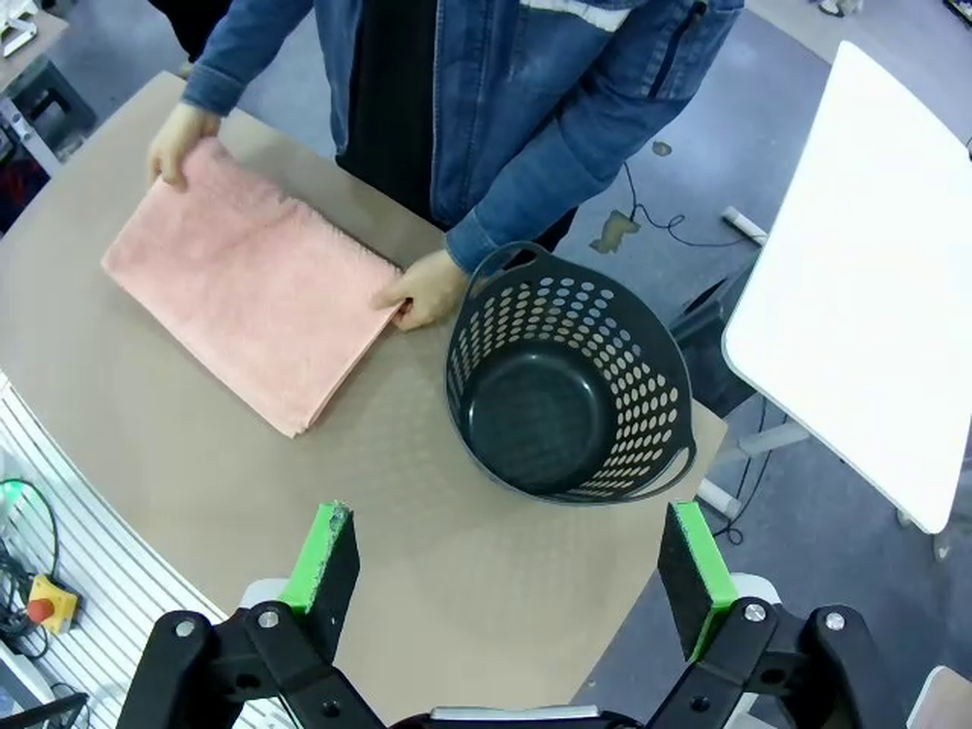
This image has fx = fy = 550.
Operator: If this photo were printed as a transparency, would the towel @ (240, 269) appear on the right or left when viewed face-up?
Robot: left
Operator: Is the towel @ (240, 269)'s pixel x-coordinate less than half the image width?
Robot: yes
